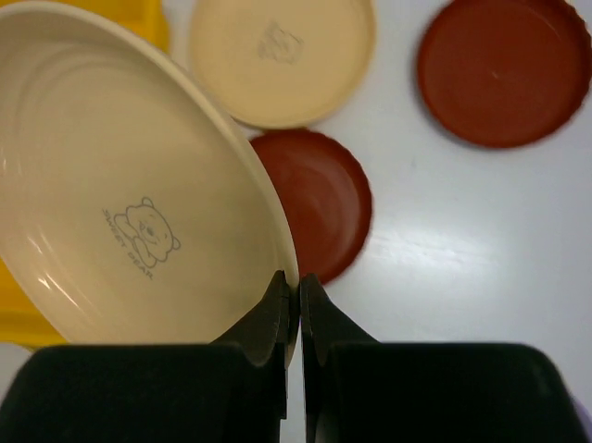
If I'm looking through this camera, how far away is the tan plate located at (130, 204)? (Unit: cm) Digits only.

16.6

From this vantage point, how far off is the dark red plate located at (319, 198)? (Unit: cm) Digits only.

38.8

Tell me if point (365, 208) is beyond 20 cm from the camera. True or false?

true

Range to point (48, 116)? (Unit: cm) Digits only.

16.2

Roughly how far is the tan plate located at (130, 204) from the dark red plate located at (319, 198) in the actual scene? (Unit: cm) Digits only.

24.5

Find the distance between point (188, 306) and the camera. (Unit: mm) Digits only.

176

